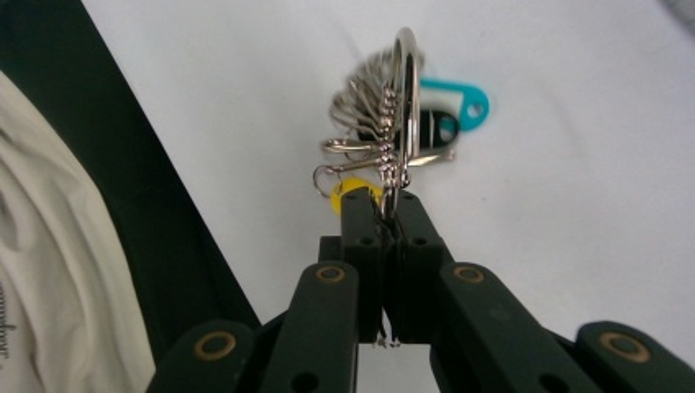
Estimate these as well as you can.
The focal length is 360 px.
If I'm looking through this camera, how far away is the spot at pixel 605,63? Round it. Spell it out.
fifteen centimetres
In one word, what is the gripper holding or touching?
Keyring
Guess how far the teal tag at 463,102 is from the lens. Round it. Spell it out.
seventeen centimetres
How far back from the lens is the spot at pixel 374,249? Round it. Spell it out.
eight centimetres
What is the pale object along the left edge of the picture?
It is a cream-coloured piece of fabric with some dark writing on it.
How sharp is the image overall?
Slightly blurry
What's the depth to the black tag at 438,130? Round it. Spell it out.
seventeen centimetres
